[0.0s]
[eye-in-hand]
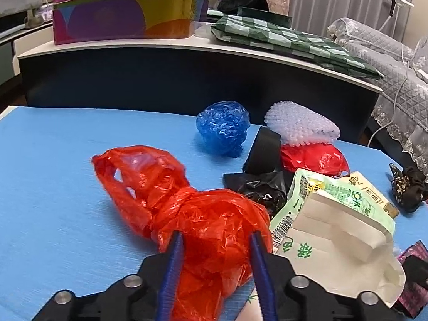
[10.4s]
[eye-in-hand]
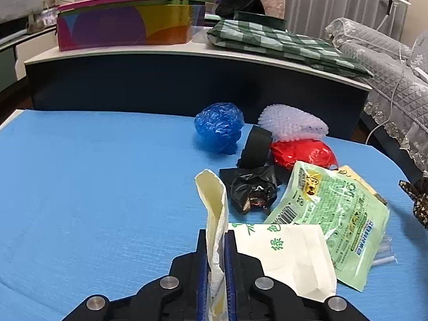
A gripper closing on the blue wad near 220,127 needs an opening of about 0.06 m.
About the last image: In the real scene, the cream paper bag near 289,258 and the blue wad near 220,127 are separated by 0.16 m, point to point.
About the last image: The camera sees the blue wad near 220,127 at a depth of 0.26 m.
